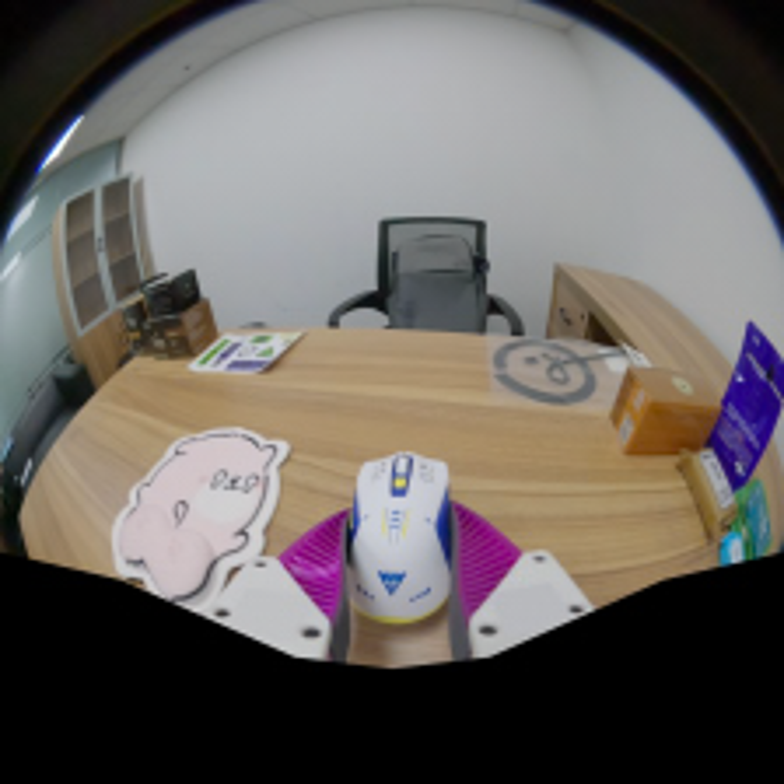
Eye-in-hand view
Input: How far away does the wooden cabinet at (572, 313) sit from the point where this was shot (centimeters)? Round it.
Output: 86
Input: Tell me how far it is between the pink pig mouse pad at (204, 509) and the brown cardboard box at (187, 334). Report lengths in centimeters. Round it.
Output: 41
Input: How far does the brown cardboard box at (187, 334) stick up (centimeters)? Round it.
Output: 8
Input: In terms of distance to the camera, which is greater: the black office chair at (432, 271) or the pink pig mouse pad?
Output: black office chair
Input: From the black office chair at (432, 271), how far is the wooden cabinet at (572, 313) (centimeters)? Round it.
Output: 50
